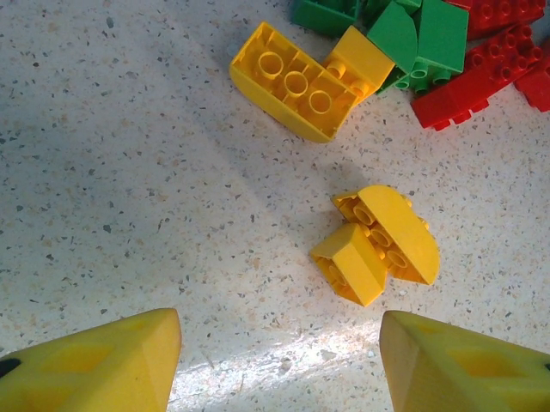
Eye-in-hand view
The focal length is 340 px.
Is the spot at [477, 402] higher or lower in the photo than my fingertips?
lower
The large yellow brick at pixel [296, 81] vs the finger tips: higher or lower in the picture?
higher
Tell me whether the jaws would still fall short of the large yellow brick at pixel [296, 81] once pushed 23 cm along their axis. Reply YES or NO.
NO
